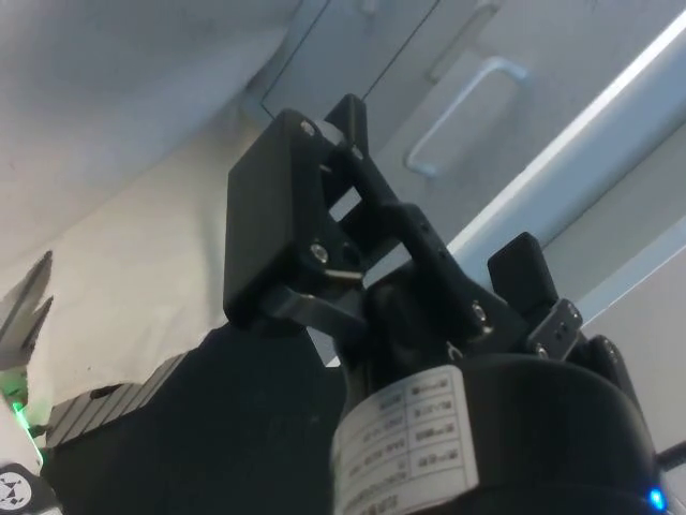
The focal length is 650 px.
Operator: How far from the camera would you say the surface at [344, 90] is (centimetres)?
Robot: Approximately 54.1 centimetres.
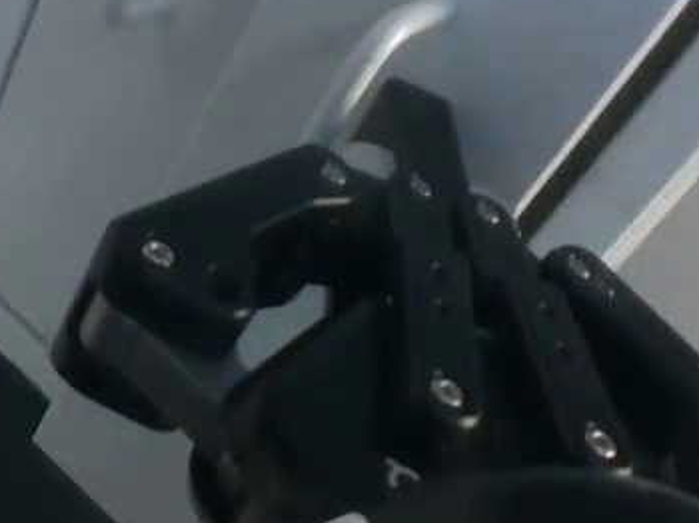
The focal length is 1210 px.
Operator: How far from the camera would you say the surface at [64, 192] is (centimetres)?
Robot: Approximately 36.8 centimetres.
